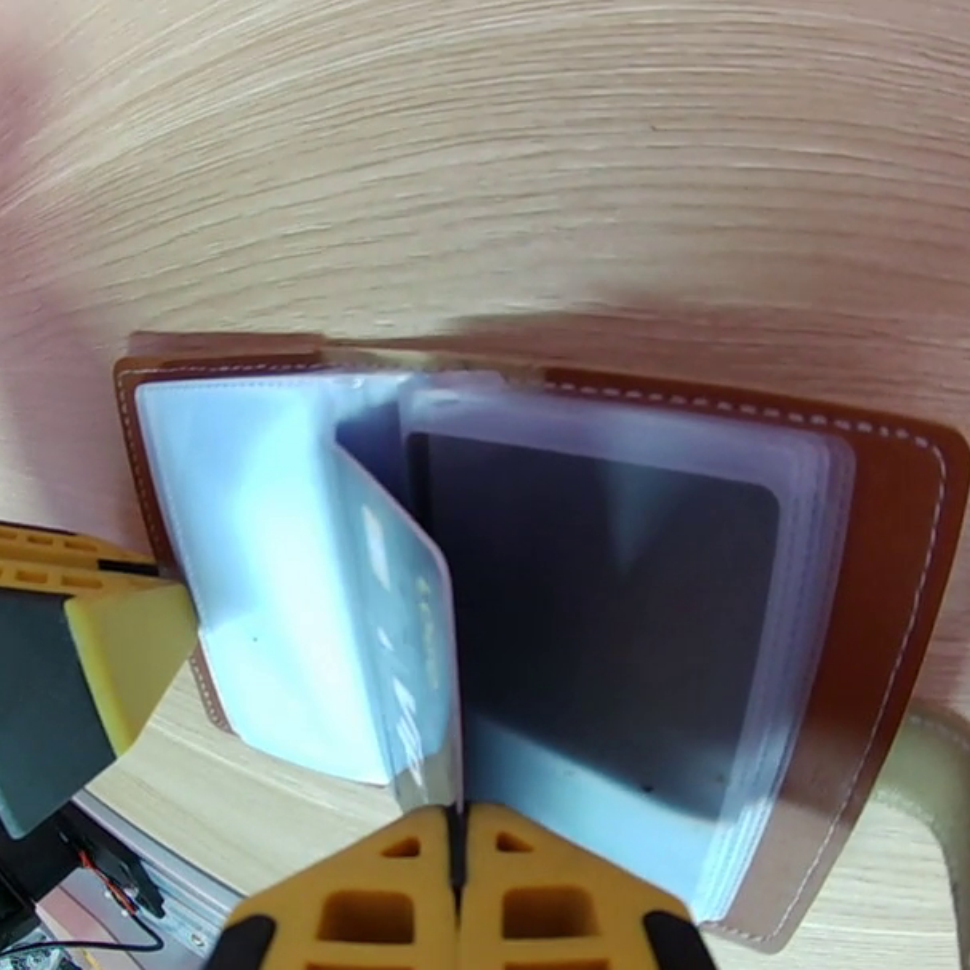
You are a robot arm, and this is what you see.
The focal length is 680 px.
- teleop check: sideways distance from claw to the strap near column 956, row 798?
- right 3.5 inches
